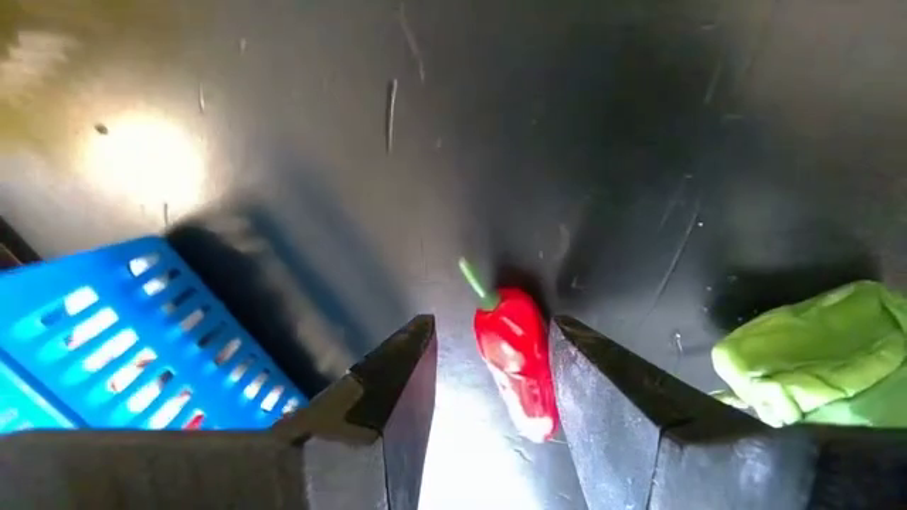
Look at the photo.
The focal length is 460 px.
Query: Reading the photo right to left like a line of Arabic text, do you come to the blue basket at (121, 347) after or before the photo's centre? Format: JSON
Result: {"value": "after"}
Query: Gust hitting the blue basket at (121, 347) on its centre-facing side: would it move left or right in the photo? Format: JSON
Result: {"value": "left"}
